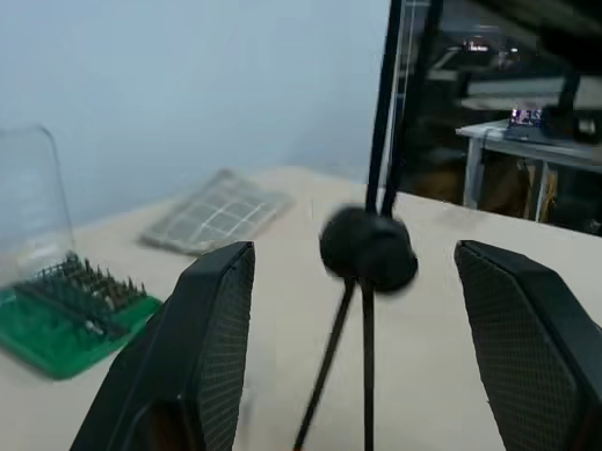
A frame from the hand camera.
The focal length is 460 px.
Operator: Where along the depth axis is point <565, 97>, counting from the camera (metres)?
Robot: approximately 0.116 metres
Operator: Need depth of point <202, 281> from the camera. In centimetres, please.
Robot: approximately 7.6 centimetres
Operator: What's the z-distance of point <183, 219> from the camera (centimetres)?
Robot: approximately 55.2 centimetres
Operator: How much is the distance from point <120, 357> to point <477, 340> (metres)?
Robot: approximately 0.068 metres
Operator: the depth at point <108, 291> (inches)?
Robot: approximately 16.0 inches
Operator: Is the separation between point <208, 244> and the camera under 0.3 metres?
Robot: no
